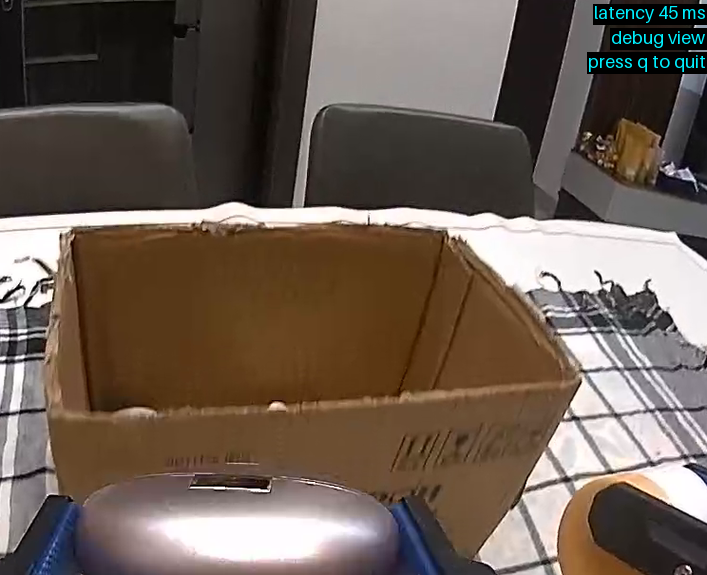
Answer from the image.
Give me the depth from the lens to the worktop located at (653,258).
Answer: 0.85 metres
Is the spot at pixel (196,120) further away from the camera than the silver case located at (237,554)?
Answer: yes
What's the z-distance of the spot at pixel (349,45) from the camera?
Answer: 1.44 metres
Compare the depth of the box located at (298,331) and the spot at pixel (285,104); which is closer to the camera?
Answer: the box located at (298,331)
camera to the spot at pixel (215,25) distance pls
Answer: 1.50 metres
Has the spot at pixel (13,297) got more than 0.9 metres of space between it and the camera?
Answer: no
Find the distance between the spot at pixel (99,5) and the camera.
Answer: 2.74 metres
